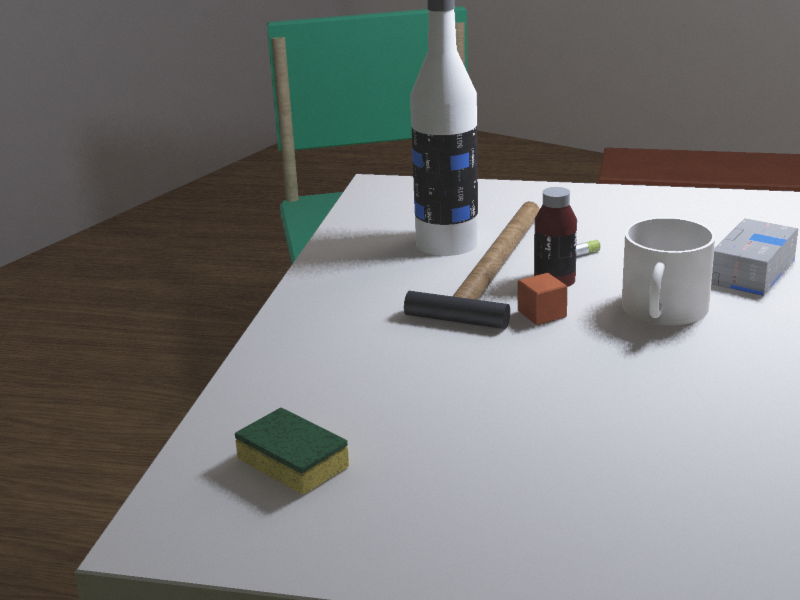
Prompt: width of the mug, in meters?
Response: roughly 0.09 metres

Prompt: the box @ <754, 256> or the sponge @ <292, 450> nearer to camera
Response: the sponge

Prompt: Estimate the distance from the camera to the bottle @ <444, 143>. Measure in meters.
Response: roughly 1.35 metres

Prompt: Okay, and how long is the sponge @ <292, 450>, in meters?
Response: roughly 0.09 metres

